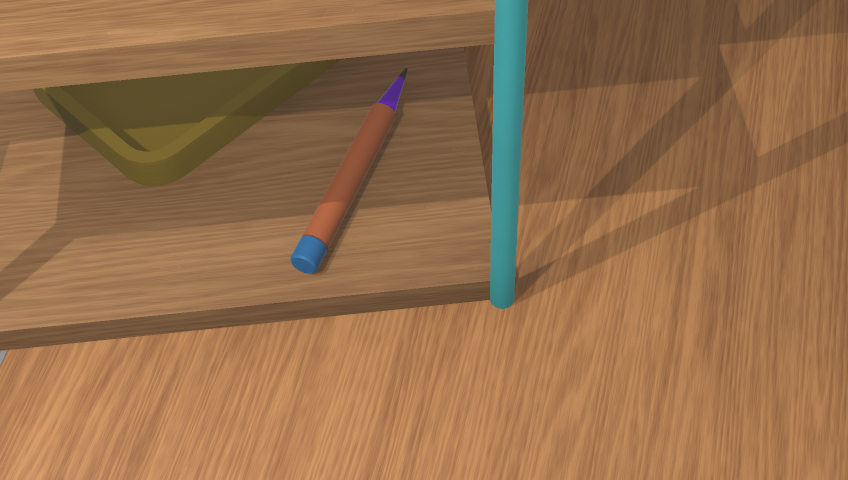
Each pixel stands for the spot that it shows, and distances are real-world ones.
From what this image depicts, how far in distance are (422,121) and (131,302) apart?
0.573 ft

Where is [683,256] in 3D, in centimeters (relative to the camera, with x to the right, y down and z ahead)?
(12.7, 0.8, 58.6)

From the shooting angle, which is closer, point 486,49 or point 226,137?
point 226,137

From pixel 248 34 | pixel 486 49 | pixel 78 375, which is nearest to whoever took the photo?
pixel 248 34

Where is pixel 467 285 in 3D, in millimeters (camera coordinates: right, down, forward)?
(20, 21, 563)

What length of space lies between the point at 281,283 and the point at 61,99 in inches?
6.24

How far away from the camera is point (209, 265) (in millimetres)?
573

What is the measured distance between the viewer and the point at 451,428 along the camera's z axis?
536mm

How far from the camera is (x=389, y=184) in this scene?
598mm

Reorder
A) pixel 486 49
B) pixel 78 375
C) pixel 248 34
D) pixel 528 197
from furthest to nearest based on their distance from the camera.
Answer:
pixel 486 49 > pixel 528 197 > pixel 78 375 > pixel 248 34

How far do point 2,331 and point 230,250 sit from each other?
11.1 centimetres

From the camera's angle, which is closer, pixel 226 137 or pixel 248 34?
pixel 248 34

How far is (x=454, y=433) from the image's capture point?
21.06 inches

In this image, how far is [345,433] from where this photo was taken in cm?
53.7

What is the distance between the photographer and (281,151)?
0.613 m

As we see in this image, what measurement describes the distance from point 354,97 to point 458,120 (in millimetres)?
58

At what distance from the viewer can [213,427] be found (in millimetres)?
541

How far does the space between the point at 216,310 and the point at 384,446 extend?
0.102 meters

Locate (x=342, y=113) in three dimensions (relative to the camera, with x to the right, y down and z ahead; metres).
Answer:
(-0.043, -0.066, 0.627)

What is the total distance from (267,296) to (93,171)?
0.123 m

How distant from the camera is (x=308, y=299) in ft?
1.835

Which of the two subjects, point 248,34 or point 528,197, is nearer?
point 248,34

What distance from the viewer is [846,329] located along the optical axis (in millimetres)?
559
